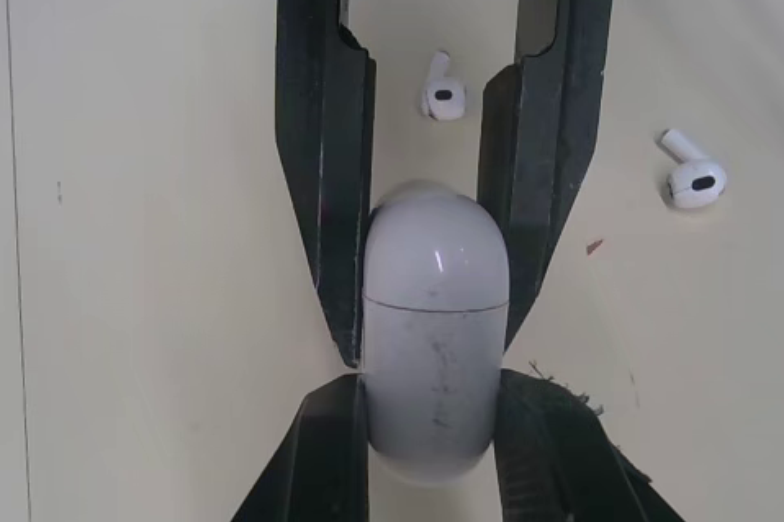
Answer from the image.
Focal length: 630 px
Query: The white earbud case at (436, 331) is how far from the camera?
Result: 8.2 cm
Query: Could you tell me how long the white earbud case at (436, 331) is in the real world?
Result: 4.1 cm
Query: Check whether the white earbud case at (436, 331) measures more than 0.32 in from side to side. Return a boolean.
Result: True
